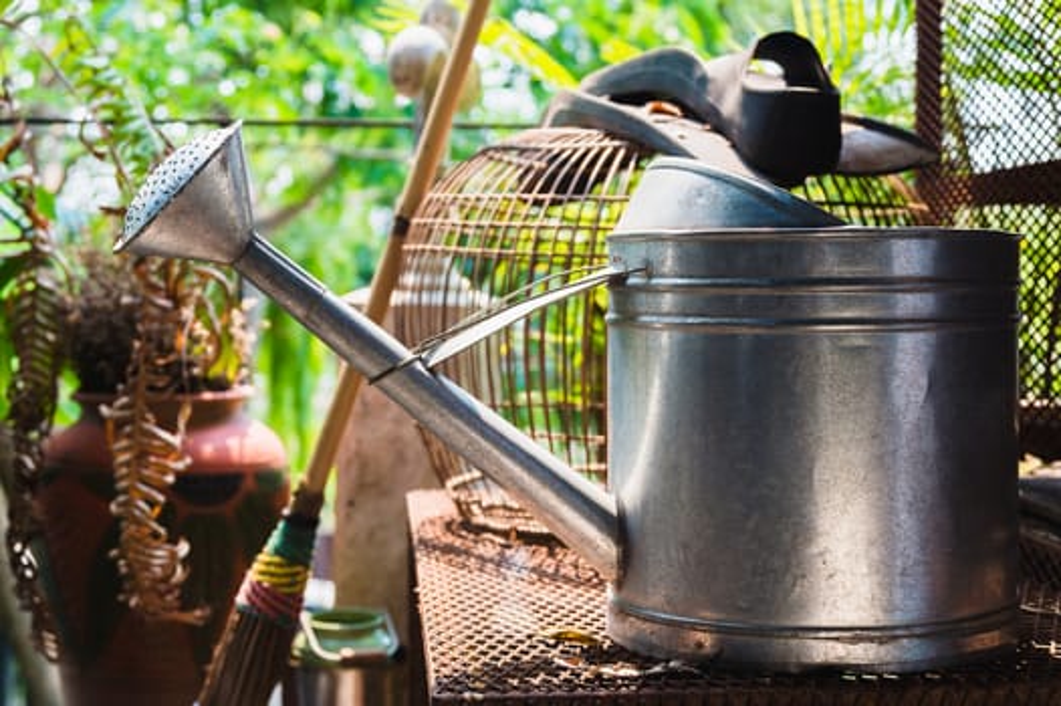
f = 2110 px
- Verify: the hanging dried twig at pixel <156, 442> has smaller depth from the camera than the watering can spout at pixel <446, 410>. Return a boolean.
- False
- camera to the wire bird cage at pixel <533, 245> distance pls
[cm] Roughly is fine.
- 173cm
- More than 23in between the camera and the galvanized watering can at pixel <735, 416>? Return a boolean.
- True
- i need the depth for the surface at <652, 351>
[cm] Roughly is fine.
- 135cm
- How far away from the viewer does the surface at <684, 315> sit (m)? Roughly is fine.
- 1.33m
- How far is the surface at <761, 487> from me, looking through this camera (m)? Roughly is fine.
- 1.30m
